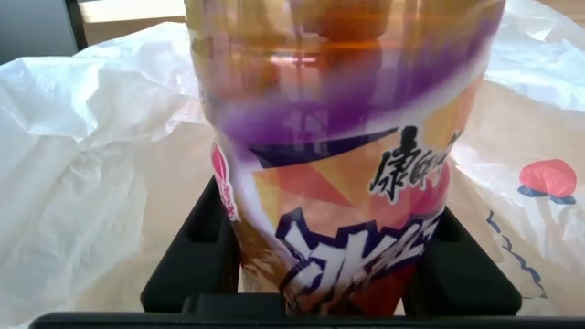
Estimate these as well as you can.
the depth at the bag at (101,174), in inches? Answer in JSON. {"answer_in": 5.5}
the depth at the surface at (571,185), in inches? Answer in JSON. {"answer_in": 6.6}
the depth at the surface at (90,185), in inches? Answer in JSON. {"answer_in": 5.4}
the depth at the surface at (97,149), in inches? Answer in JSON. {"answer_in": 5.4}
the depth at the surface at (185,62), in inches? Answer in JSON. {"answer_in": 5.6}
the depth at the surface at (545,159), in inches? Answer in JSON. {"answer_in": 6.5}
